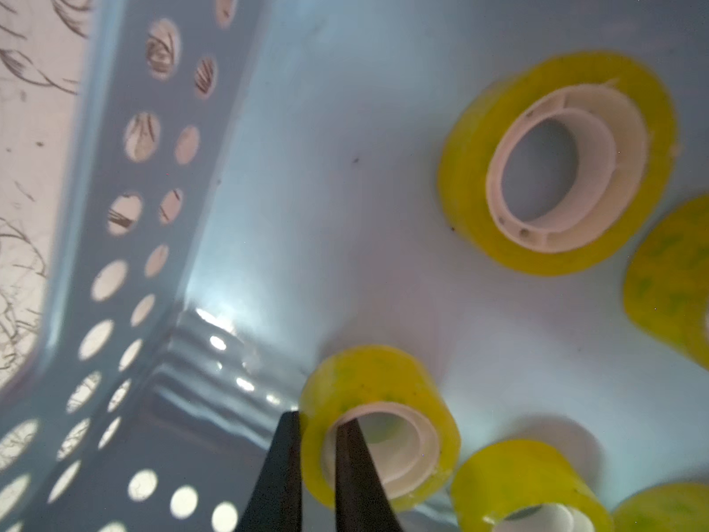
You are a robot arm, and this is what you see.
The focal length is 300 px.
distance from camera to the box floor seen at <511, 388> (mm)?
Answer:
approx. 118 mm
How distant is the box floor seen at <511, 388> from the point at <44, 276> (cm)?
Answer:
approx. 17.5 cm
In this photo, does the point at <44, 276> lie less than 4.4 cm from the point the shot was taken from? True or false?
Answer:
false
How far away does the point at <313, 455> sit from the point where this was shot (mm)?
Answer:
approx. 82 mm
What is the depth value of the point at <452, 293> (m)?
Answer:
approx. 0.106 m
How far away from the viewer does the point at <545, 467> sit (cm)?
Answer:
approx. 11.5 cm
